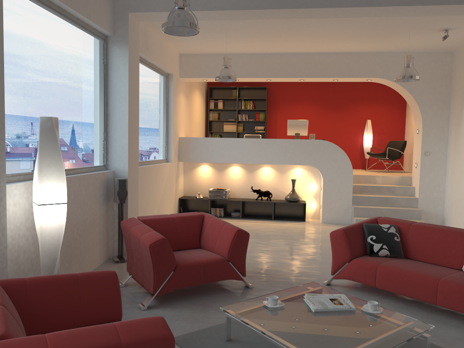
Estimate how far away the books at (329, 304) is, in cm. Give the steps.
Edge pixels: (306, 302), (351, 302)
Physical span ≈ 37.3 cm
Apparent span = 351 - 306 = 45 px
Focal length ≈ 400 px
Distance = focal length · physical span / apparent span = 400 · 37.3 / 45 = 331.6 cm
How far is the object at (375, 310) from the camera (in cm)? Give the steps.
Edge pixels: (361, 307), (383, 310)
Physical span ≈ 17.1 cm
Apparent span = √((383 - 361)² + (310 - 307)²) = 22 px
Distance = focal length · physical span / apparent span = 400 · 17.1 / 22 = 310.9 cm
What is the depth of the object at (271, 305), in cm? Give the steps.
Edge pixels: (263, 303), (283, 303)
Physical span ≈ 16.3 cm
Apparent span = 283 - 263 = 20 px
Distance = focal length · physical span / apparent span = 400 · 16.3 / 20 = 326.0 cm
